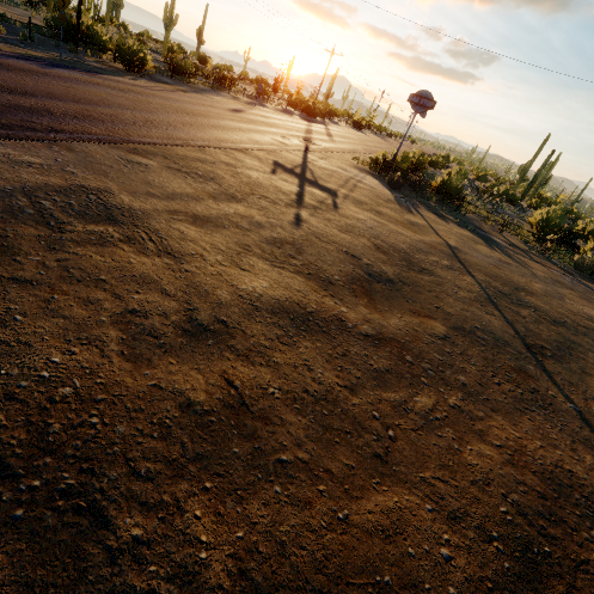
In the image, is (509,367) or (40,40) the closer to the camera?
(509,367)

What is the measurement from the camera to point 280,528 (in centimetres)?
273

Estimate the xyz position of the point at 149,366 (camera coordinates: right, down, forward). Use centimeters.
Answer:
(-137, 65, 345)

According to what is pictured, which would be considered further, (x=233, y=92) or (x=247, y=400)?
(x=233, y=92)

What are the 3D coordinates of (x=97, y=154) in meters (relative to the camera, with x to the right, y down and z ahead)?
(-4.05, -2.87, 7.64)

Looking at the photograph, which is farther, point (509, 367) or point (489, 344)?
point (489, 344)

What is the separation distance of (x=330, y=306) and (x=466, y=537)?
3496 millimetres

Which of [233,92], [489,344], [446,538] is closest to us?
[446,538]

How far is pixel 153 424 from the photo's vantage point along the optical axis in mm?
2952

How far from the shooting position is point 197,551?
2.34m

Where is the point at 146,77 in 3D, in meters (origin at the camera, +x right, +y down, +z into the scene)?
(-8.92, -12.92, 22.60)

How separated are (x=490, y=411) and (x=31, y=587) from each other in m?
5.52

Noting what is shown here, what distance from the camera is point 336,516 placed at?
3.04 metres

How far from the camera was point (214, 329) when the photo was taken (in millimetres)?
4328

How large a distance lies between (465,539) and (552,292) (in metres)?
12.4

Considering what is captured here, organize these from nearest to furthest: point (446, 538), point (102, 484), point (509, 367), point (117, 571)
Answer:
1. point (117, 571)
2. point (102, 484)
3. point (446, 538)
4. point (509, 367)

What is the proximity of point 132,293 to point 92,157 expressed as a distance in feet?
15.5

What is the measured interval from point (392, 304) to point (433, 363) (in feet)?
5.59

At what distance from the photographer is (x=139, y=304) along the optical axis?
4115 mm

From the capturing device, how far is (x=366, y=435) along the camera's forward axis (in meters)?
4.04

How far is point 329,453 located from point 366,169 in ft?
73.0

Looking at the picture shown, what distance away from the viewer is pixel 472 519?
364cm

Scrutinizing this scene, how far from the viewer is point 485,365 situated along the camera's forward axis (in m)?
6.77
